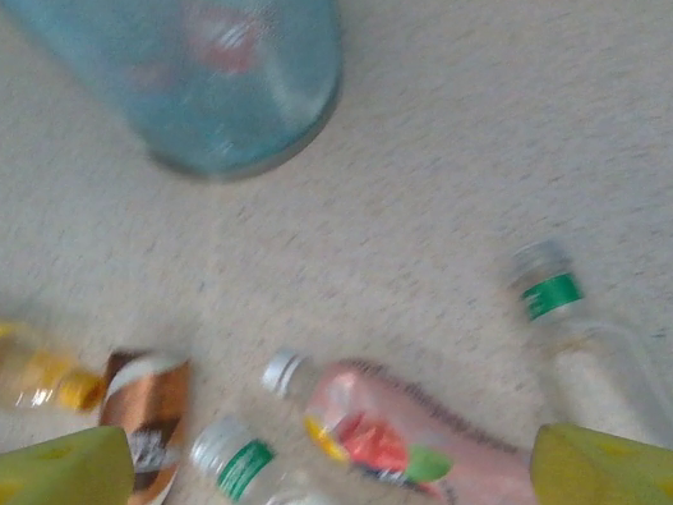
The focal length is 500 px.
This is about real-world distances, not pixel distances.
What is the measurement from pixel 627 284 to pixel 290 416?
0.26m

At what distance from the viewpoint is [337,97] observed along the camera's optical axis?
46.0 centimetres

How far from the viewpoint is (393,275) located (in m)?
0.39

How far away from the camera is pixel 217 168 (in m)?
0.43

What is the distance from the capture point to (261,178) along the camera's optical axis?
1.455 feet

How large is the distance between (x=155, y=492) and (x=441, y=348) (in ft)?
0.71

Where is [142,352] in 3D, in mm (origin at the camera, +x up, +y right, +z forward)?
(-68, -132, 334)

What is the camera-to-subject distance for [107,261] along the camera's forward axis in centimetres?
43.5

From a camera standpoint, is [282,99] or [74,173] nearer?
[282,99]

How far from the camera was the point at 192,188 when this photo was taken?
451 mm

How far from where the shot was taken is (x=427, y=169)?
42.1 centimetres

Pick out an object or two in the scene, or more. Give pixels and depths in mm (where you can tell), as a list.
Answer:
- pink bottle (410, 439): 279 mm
- green band (552, 295)
- green-capped bottle (282, 503): 286 mm

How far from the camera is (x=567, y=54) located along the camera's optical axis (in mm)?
443

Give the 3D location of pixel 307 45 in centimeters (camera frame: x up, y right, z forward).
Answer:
(14.8, -2.1, 36.0)

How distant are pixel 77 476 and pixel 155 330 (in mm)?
349

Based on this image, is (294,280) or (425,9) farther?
(425,9)

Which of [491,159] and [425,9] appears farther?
[425,9]

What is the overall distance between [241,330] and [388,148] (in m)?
0.20
